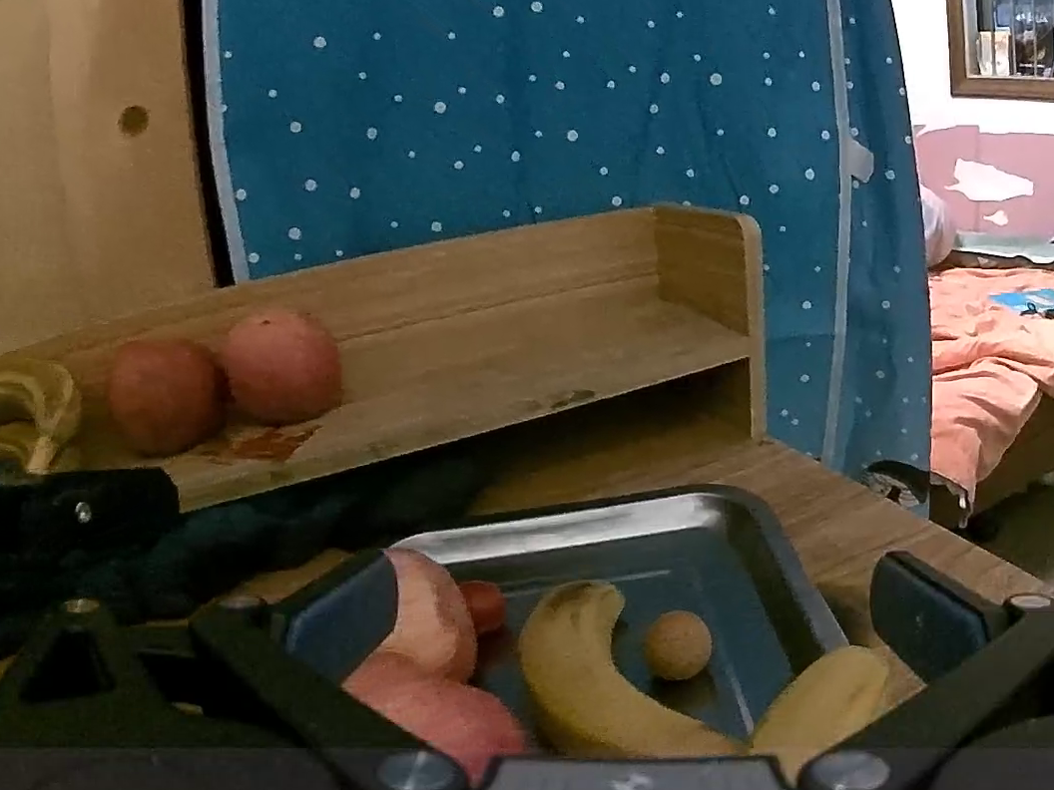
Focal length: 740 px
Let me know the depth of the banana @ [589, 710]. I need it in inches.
About 8.9 in
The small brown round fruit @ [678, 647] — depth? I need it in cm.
About 26.7 cm
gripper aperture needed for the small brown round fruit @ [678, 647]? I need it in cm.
About 2.6 cm
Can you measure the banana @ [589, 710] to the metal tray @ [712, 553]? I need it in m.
About 0.135 m
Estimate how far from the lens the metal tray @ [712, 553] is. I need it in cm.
About 34.7 cm
